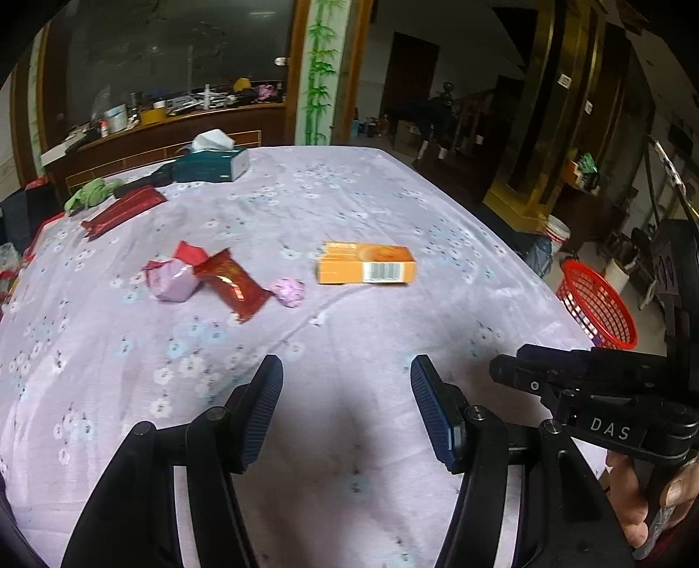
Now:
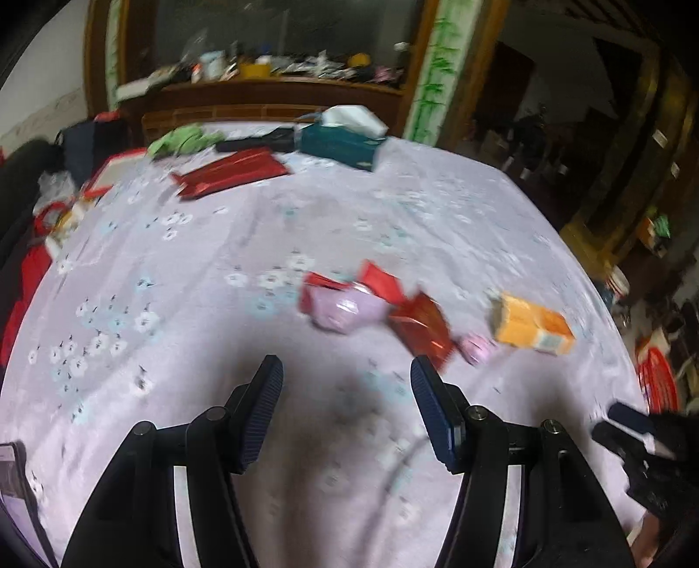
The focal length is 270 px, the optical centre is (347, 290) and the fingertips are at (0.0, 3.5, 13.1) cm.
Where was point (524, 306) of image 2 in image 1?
[349, 247]
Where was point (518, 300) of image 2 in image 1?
[345, 244]
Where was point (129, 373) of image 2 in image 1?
[51, 357]
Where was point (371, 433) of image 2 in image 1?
[191, 369]
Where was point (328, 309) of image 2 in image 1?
[155, 282]
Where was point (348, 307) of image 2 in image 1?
[165, 277]
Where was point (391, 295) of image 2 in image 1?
[197, 261]
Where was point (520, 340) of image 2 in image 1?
[348, 278]
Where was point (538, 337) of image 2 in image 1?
[366, 270]
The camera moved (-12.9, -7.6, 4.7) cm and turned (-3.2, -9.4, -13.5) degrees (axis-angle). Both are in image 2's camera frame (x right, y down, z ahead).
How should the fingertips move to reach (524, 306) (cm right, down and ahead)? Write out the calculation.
In image 1: (349, 247)
Lens distortion: too large to triangulate
Depth by eye ≈ 25.0 cm
Right of the camera ≈ 19.4 cm
Down from the camera ≈ 1.8 cm
From the fingertips = (right, down, depth) - fingertips = (19.4, 1.8, 25.0) - (0.0, 3.5, 13.1) = (19.4, -1.7, 11.9) cm
If I closed now, would that point be between the fingertips? no
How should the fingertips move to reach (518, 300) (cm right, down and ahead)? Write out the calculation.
In image 1: (345, 244)
Lens distortion: too large to triangulate
Depth by eye ≈ 25.7 cm
Right of the camera ≈ 19.0 cm
Down from the camera ≈ 1.1 cm
From the fingertips = (right, down, depth) - fingertips = (19.0, 1.1, 25.7) - (0.0, 3.5, 13.1) = (19.0, -2.4, 12.6) cm
If I closed now, would that point be between the fingertips? no
